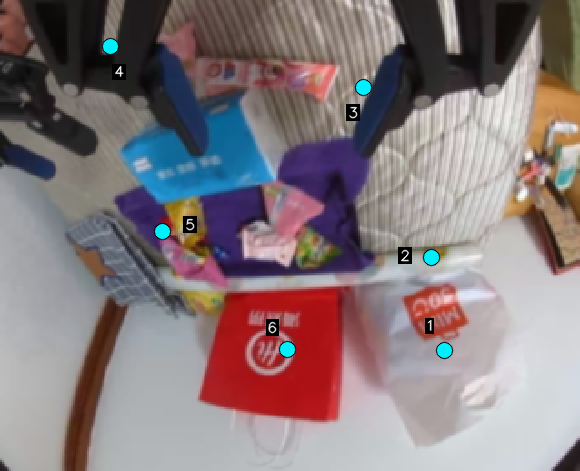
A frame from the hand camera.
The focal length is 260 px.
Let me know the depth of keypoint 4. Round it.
16cm.
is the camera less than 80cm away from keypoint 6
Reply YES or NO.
YES.
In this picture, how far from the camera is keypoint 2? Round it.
36cm.
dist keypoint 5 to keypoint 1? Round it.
48cm.
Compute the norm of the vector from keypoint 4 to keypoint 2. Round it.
51cm.
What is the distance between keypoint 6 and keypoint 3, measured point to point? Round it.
40cm.
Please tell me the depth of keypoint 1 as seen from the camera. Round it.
28cm.
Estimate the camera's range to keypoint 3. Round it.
20cm.
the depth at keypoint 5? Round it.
40cm.
